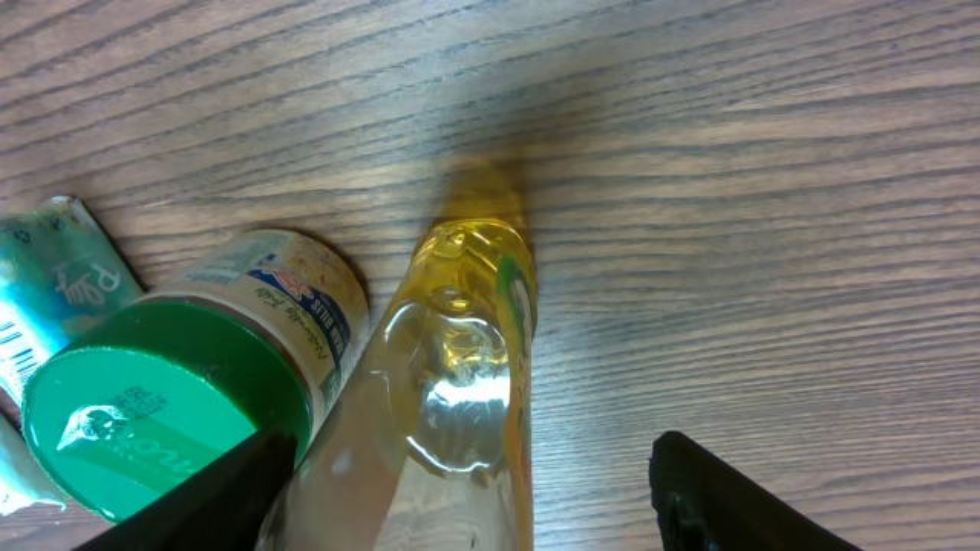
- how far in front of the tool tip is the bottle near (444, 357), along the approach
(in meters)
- 0.017 m.
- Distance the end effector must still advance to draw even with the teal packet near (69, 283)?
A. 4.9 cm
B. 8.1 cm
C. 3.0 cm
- B. 8.1 cm
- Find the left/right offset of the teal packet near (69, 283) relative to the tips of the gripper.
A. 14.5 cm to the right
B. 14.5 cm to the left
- B. 14.5 cm to the left
